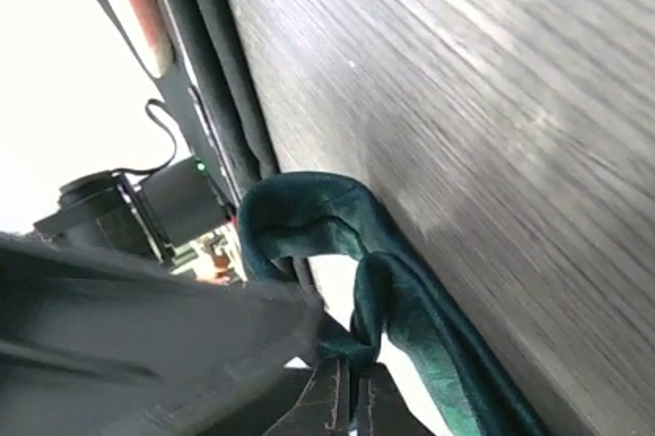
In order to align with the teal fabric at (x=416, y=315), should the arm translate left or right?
right
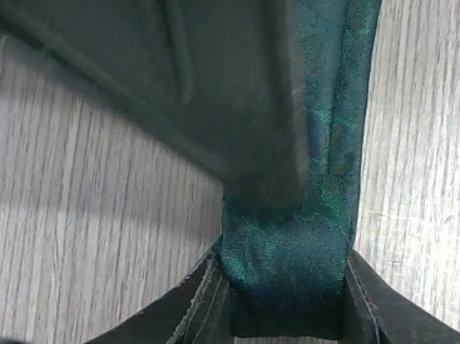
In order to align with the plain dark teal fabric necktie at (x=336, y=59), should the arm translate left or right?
right
